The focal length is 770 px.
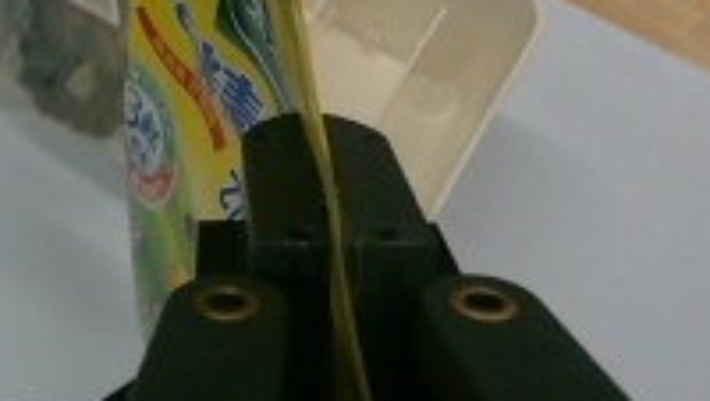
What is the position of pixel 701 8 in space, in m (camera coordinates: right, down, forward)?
(0.203, -0.115, 0.483)

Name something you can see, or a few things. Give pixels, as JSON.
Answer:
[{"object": "yellow pouch", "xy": [200, 58]}]

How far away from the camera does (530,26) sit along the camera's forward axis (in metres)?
0.327

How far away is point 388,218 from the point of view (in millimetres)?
87

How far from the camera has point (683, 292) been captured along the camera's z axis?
0.394m

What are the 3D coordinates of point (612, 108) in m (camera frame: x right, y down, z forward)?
(0.132, -0.049, 0.424)

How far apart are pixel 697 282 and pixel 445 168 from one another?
5.64 inches

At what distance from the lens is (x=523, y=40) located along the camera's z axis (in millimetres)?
327

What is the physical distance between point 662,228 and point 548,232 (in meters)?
0.057

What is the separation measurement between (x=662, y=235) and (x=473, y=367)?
0.364 meters

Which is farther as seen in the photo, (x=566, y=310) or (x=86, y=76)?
(x=566, y=310)

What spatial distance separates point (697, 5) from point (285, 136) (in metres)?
0.444

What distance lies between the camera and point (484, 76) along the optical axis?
36.8 cm

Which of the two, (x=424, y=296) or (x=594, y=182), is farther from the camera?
(x=594, y=182)

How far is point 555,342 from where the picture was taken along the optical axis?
0.070m

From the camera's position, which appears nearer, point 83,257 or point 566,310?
point 83,257

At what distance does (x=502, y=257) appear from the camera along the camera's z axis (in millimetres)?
384

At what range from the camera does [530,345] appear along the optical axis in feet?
0.227
